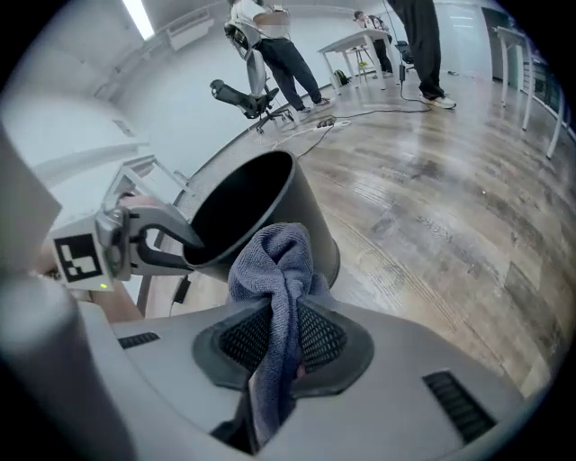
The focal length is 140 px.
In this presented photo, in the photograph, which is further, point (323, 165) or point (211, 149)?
point (211, 149)

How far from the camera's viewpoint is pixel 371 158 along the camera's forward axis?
17.78 inches

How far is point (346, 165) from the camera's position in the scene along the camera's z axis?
49.5 centimetres

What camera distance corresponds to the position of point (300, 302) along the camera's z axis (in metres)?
0.092

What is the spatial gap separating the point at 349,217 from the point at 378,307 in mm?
238

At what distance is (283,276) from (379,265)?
0.265m

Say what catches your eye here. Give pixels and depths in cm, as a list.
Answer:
- cloth (275, 269): 10.0 cm

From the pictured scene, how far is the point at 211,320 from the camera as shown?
0.201 feet

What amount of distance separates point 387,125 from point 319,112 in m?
0.927

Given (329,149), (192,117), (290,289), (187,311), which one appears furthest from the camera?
(192,117)

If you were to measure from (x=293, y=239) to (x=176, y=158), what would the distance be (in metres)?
3.798

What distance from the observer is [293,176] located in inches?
5.51

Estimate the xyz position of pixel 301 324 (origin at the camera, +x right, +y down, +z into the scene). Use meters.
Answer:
(0.011, 0.072, 0.091)

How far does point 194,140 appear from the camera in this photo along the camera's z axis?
94.44 inches

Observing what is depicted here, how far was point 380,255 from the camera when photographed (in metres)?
0.271

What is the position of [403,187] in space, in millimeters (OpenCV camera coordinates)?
(348, -124, 322)

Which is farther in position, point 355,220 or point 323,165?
point 323,165

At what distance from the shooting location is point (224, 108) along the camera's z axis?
7.431 ft
